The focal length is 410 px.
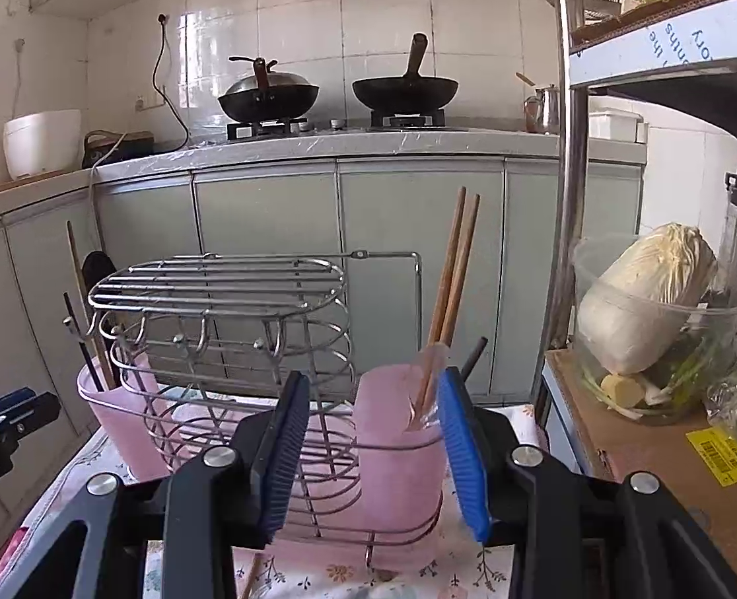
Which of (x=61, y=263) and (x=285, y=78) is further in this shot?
(x=285, y=78)

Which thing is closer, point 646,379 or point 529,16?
point 646,379

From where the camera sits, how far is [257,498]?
0.073 m

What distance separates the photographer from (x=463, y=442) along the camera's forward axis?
0.092m

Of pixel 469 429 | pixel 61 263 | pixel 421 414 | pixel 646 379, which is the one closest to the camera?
pixel 469 429

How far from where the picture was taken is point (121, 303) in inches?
8.04

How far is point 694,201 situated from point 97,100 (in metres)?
2.240

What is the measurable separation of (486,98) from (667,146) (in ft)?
2.501

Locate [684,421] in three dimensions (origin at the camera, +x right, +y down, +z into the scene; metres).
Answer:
(0.349, 0.143, 0.337)

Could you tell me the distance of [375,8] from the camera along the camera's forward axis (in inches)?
47.97

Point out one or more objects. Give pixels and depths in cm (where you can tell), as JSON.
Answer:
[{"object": "wire utensil rack", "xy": [240, 342]}, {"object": "metal shelf pole", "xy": [570, 170], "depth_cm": 43.6}]

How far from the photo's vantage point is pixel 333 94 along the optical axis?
4.495 feet

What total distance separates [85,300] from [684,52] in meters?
0.471

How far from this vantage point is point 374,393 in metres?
0.234

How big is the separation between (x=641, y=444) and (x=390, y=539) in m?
0.272

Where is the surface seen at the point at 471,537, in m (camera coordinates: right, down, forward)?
(0.085, 0.202, 0.293)

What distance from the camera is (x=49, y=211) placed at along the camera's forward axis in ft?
2.742

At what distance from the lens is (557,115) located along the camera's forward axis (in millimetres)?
1020
